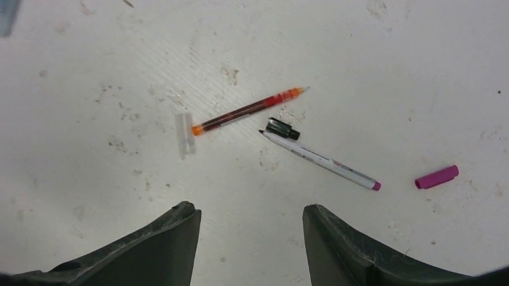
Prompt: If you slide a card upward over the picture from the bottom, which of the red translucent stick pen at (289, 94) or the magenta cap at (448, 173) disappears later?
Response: The red translucent stick pen.

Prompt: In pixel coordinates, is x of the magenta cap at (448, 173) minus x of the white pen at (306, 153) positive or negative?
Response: Positive.

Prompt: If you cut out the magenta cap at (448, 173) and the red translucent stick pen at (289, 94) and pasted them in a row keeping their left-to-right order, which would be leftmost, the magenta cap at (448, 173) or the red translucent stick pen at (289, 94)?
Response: The red translucent stick pen.

